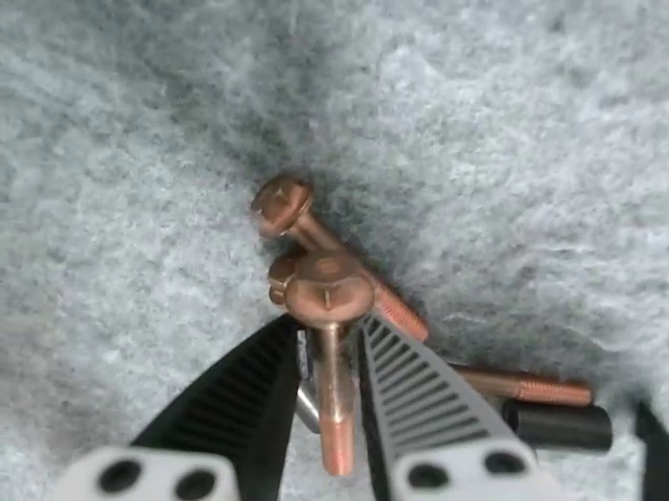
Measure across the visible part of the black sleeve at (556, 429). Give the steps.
True size ≈ 1.7 cm
Opposite edges: (555, 450), (558, 405)
Size in the image = sqrt((558 - 555)^2 + (450 - 405)^2) = 45 px
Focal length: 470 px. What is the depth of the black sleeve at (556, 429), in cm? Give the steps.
Distance = focal length * true size / size in the image = 470 * 1.7 / 45 = 17.8 cm
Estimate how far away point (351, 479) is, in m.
0.216
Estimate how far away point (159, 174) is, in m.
0.144
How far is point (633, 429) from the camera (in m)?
0.180
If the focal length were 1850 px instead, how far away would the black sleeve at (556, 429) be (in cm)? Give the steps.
Distance = focal length * true size / size in the image = 1850 * 1.7 / 45 = 69.9 cm
